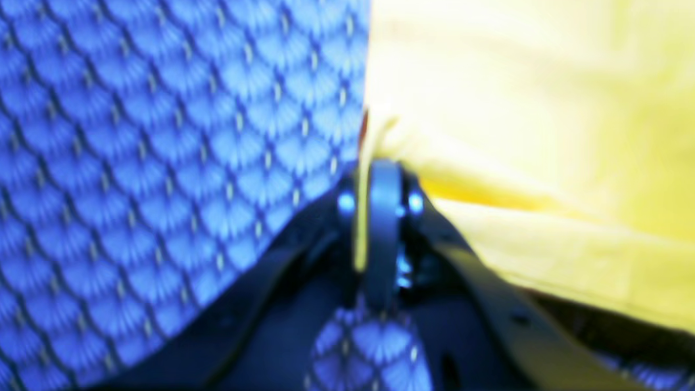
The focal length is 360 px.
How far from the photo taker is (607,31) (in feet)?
0.650

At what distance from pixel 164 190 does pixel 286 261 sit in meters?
0.174

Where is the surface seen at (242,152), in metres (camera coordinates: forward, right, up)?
(0.217, -0.062, 0.026)

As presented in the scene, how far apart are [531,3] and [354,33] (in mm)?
106

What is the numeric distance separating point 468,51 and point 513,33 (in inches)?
1.11

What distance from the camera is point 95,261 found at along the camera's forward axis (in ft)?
0.724

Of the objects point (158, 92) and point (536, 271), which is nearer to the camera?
point (536, 271)

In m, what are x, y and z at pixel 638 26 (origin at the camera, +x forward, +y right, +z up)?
(0.197, 0.169, 0.098)

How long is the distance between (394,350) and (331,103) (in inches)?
5.76

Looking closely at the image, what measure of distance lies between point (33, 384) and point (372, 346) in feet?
0.660

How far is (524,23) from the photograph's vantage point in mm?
205

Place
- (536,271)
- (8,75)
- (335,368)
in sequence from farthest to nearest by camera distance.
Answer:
(8,75)
(335,368)
(536,271)

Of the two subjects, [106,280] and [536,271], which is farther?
[106,280]

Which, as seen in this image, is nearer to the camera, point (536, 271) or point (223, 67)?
point (536, 271)

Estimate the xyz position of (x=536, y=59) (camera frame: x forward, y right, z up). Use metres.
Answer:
(0.202, 0.109, 0.079)

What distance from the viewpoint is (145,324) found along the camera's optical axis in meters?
0.213

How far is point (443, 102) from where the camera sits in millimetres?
205

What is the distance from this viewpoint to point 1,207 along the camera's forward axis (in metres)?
0.231

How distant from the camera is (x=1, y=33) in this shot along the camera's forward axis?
0.241 meters

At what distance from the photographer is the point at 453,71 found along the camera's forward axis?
0.208m

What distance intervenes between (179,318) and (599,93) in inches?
10.76

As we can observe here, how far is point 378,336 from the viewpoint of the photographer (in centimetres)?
19.6

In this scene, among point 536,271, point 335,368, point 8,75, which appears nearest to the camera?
point 536,271
